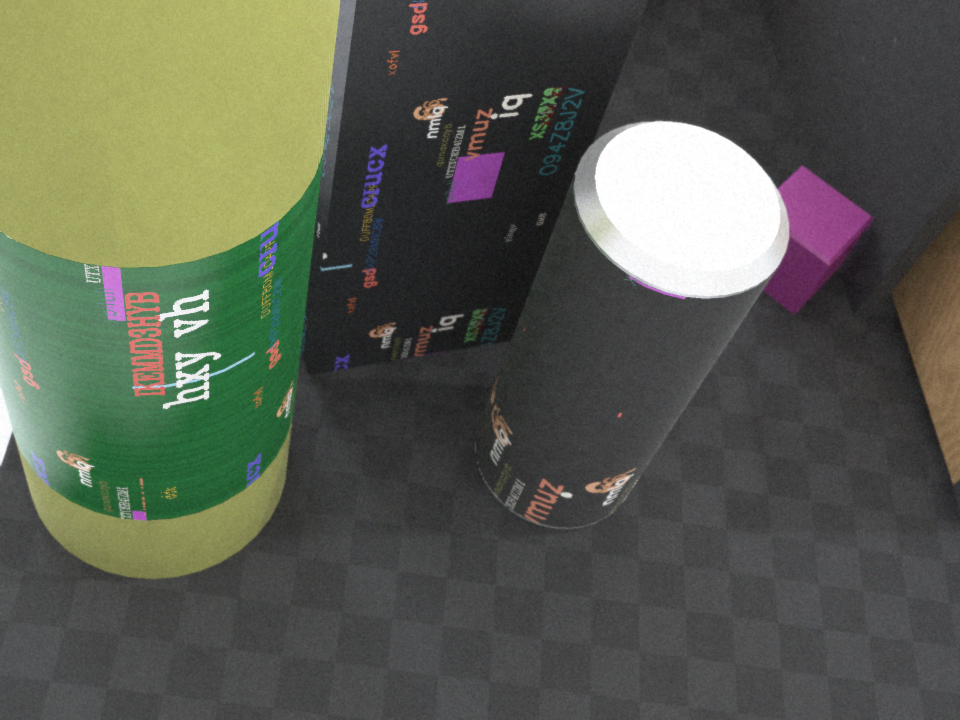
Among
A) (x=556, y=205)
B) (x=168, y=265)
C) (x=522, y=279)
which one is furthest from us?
(x=522, y=279)

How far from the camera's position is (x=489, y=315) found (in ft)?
1.28

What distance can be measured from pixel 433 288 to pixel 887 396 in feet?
0.58

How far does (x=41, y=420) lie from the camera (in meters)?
0.28

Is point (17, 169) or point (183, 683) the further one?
point (183, 683)

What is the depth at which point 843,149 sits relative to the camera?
0.46 meters

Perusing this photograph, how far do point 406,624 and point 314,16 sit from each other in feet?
0.66

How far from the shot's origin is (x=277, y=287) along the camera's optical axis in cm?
25.2

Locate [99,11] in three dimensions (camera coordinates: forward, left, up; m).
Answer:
(0.178, 0.057, 0.052)

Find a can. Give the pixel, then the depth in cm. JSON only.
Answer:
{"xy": [626, 317], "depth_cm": 27.9}

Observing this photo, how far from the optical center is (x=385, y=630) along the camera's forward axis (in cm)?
34.7

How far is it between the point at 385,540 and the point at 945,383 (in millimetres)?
201

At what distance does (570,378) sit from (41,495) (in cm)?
14.6

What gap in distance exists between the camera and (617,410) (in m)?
0.31

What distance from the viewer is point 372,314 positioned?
1.211 feet

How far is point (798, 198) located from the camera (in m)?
0.43

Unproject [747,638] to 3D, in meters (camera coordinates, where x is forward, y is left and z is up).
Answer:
(0.368, -0.083, -0.086)

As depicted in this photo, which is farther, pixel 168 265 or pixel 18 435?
pixel 18 435
